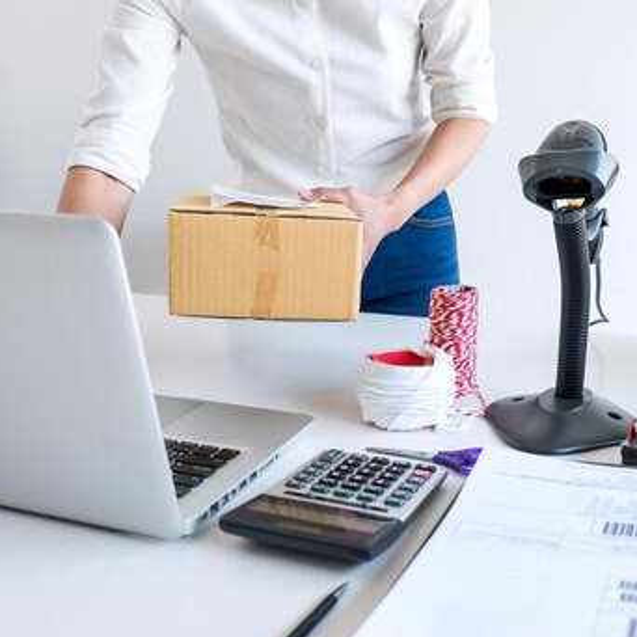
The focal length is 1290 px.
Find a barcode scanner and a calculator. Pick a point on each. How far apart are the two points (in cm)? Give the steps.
Barcode scanner: at (580, 244), depth ≈ 95.7 cm
Calculator: at (339, 505), depth ≈ 79.9 cm
Offset across the image ≈ 25.1 cm
Depth offset = 95.7 - 79.9 = 15.8 cm
Total distance = √(offset across the image² + depth offset²) = √(25.1² + 15.8²) = 29.7 cm
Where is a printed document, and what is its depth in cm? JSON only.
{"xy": [615, 598], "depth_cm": 67.4}
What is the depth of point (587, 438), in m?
0.94
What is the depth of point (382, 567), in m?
0.77
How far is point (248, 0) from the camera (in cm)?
132.9
